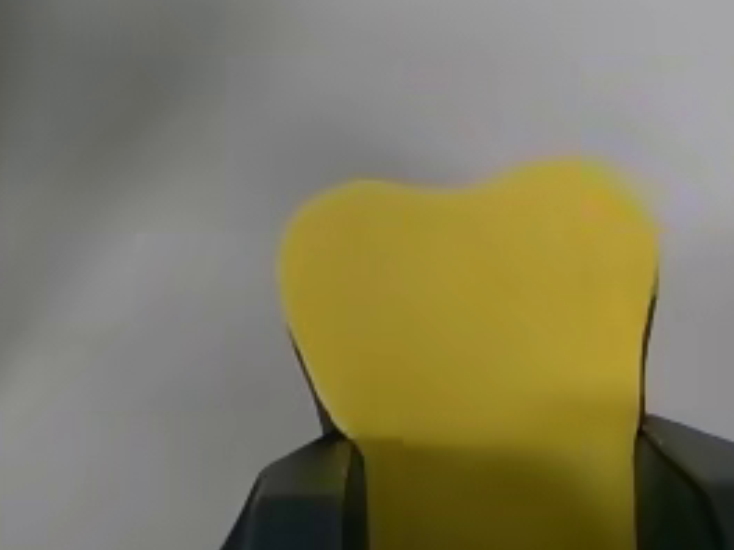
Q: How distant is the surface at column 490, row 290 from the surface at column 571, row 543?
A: 0.9 inches
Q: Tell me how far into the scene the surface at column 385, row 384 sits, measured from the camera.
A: 3.7 inches
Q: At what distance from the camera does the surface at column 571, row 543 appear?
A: 3.6 inches
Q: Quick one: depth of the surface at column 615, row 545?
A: 3.6 inches
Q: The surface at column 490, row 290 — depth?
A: 3.8 inches
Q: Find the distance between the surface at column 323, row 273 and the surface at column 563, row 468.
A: 1.1 inches
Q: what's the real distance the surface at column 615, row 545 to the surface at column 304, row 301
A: 1.4 inches
